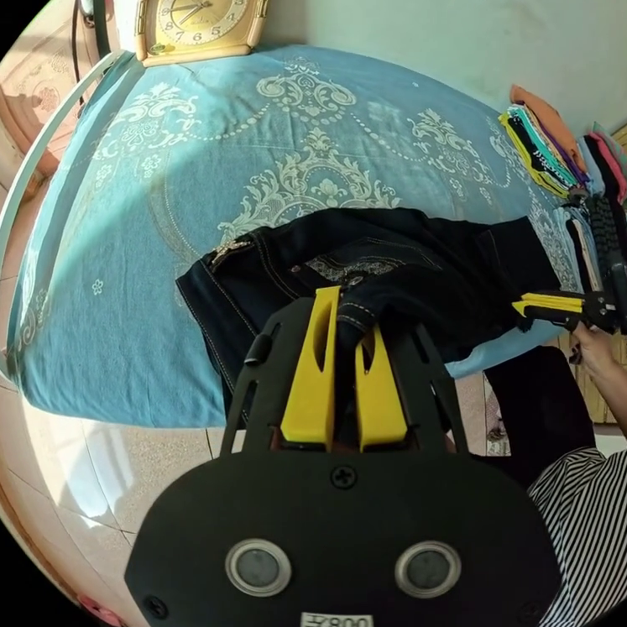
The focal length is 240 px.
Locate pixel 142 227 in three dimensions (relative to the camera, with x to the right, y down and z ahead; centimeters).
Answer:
(-30.5, -14.2, 34.0)

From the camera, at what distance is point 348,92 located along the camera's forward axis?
478 millimetres

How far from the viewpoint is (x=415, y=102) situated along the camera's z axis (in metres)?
0.524

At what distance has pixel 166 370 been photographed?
31.4 cm

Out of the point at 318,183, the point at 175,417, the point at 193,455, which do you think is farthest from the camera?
the point at 193,455

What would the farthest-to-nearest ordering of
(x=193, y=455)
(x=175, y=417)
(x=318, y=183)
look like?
(x=193, y=455)
(x=318, y=183)
(x=175, y=417)

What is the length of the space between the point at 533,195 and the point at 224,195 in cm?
104.9

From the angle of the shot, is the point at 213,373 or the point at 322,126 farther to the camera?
the point at 322,126

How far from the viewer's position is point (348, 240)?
0.367 metres

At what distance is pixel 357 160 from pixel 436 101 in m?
0.541

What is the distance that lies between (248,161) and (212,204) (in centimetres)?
11.7

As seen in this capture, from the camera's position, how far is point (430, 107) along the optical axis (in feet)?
1.753

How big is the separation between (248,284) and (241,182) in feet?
0.709

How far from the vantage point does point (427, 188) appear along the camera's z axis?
0.466 m

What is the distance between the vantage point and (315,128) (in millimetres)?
438

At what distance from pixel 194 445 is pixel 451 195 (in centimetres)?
126.5

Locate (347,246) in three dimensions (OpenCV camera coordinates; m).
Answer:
(0.053, -0.107, 0.366)

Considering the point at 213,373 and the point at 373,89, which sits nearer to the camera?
the point at 213,373

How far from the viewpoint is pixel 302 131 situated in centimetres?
43.0

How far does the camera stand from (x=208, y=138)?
389mm

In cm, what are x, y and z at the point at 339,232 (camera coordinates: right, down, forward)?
(4.0, -12.9, 36.5)

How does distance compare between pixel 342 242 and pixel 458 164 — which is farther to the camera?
pixel 458 164

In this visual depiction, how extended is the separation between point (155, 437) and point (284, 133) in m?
1.179
